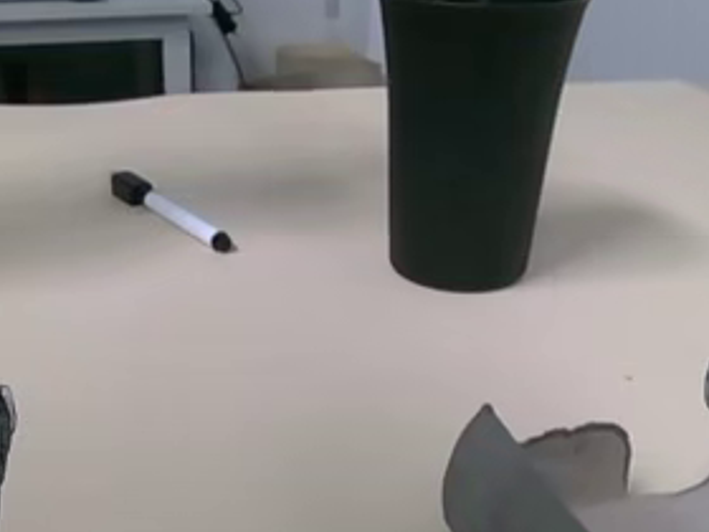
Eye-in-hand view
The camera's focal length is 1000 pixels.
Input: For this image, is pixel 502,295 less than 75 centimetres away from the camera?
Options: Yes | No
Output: Yes
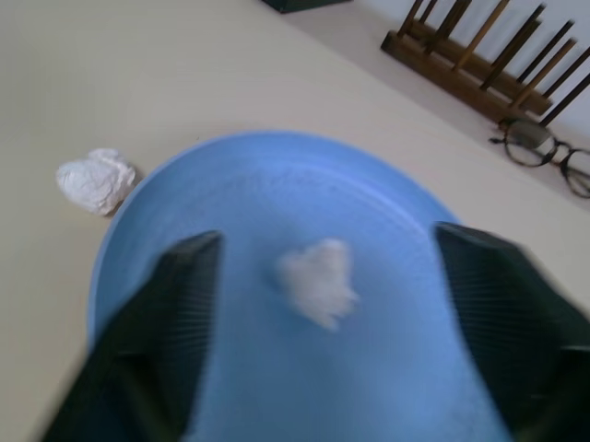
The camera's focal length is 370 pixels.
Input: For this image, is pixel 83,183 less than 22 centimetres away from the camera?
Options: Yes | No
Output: Yes
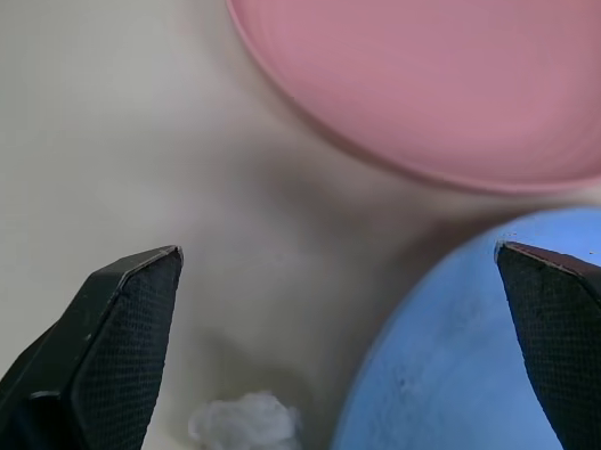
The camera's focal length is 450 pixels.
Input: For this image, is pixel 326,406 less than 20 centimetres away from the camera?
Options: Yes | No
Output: Yes
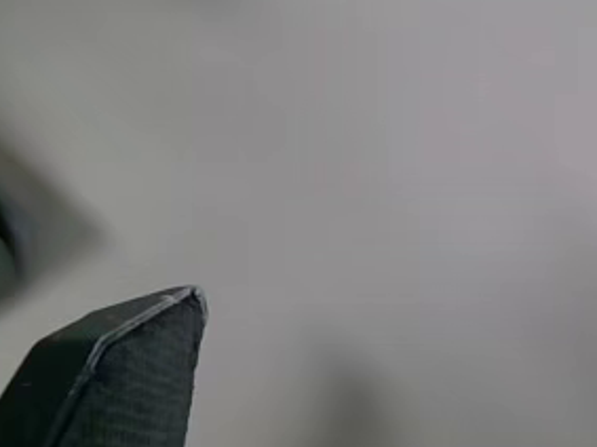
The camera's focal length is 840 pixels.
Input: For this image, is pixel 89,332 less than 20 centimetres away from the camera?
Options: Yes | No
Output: Yes
